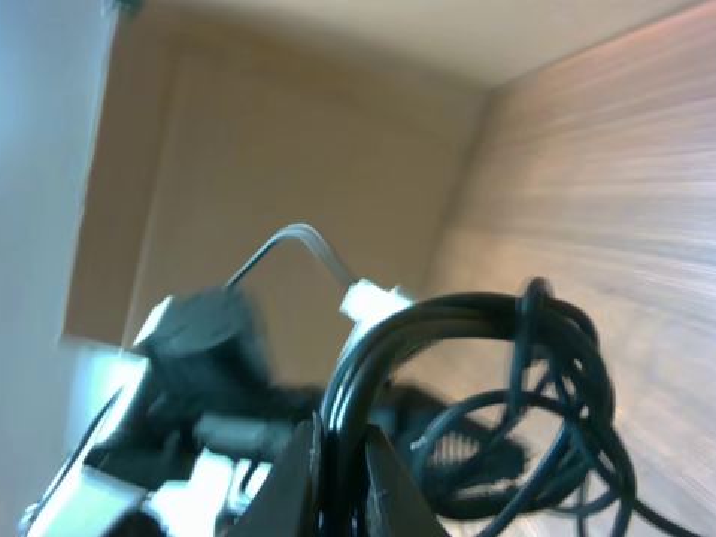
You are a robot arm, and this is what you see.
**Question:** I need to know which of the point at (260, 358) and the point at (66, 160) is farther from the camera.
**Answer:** point at (66, 160)

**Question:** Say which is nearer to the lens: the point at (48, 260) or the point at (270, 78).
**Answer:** point at (270, 78)

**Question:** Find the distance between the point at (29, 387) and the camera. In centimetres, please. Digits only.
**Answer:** 247

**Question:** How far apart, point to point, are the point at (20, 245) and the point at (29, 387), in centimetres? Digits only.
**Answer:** 76

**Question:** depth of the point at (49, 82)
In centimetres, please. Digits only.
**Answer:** 221

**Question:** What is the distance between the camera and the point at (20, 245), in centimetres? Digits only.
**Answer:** 233

